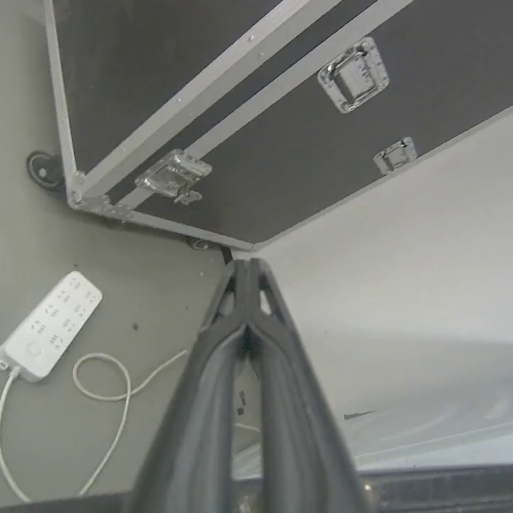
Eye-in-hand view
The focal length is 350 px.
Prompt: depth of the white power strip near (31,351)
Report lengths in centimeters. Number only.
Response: 64.2

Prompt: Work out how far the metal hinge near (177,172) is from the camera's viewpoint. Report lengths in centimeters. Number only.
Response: 77.3

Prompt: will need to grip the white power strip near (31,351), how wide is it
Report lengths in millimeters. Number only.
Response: 100

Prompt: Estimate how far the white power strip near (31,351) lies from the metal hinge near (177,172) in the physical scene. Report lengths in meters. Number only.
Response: 0.458

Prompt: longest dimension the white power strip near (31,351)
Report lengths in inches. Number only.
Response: 9.6

